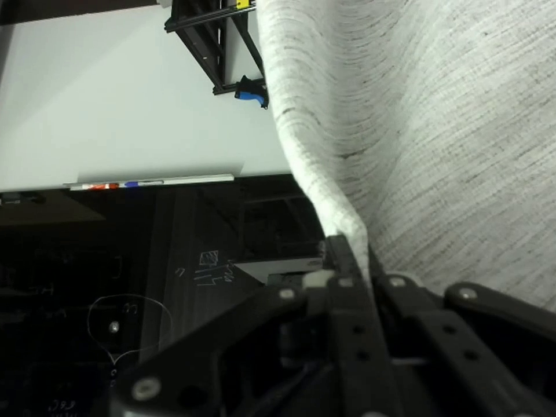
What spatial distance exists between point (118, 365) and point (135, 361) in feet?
0.185

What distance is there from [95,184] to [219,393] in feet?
5.233

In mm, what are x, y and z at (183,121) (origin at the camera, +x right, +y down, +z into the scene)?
(-354, -326, 1576)

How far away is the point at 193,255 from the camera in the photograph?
138.2 centimetres

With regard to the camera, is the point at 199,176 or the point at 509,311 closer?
the point at 509,311

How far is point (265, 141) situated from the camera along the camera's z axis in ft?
4.873

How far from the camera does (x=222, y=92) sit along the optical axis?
5.139ft

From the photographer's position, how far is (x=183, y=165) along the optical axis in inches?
59.67

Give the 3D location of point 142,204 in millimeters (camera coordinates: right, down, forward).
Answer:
(-475, -13, 1477)

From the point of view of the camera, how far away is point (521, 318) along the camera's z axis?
0.109m

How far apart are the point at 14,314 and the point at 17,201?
429mm

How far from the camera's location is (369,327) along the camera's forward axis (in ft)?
0.323

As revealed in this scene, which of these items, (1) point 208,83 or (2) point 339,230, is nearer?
(2) point 339,230

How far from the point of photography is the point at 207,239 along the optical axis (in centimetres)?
139.3

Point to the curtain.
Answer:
(501, 145)

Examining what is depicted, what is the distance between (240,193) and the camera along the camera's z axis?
142.5 centimetres

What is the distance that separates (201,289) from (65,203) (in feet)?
2.097

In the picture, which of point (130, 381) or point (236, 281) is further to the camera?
point (236, 281)
